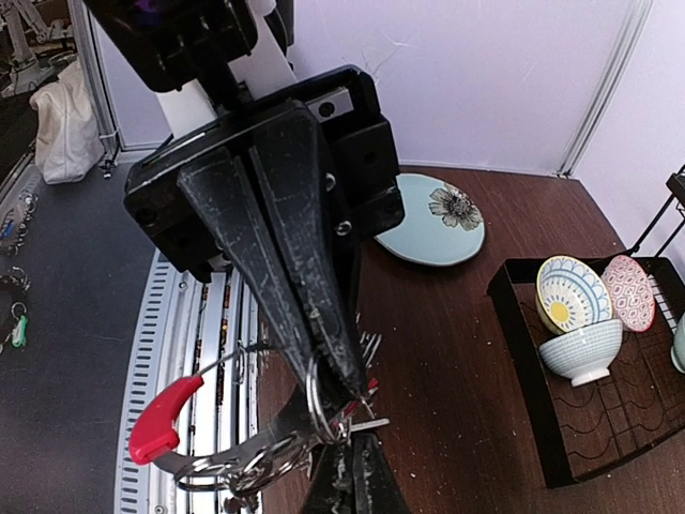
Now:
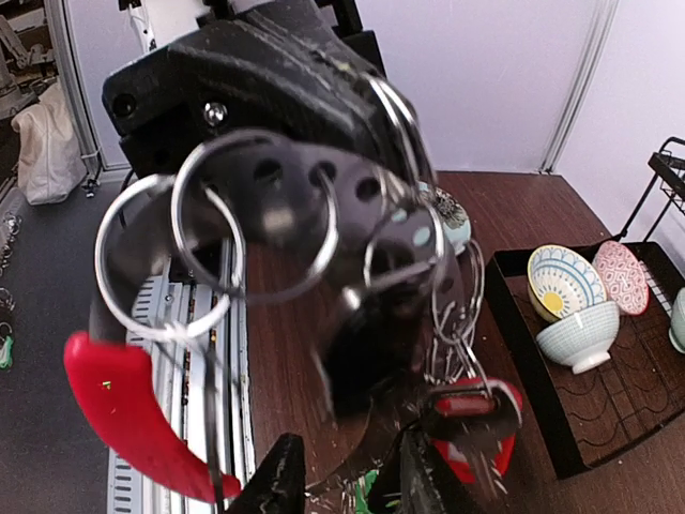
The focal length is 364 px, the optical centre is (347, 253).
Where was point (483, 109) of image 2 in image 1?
[505, 109]
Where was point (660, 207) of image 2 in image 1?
[675, 224]
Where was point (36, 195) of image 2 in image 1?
[53, 174]
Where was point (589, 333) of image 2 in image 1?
[590, 350]
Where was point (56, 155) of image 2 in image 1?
[74, 136]
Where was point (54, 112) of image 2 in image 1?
[72, 92]
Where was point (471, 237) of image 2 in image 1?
[484, 239]
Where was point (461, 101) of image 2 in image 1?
[484, 99]
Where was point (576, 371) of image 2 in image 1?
[575, 383]
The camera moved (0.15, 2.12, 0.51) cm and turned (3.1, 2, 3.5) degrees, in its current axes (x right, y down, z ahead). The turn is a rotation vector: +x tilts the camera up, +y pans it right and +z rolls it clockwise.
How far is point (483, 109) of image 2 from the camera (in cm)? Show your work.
Same point in image 1: (505, 109)
Lens distortion: too large to triangulate
Depth by eye ~ 67.8 cm
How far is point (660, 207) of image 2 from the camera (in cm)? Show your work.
Same point in image 1: (675, 224)
Lens distortion: too large to triangulate
Depth by eye ~ 49.4 cm
